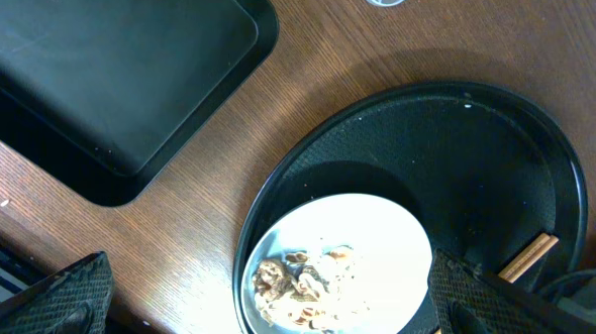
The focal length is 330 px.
Camera view: the tray @ (101, 57) left or right of the gripper? Left, I think.
What's the along-axis gap between the gripper tips and the tray @ (101, 57)? Around 7.0 inches forward.
The tray @ (101, 57) - up or down from the gripper axis in the wrist image? Up in the wrist-cam view.
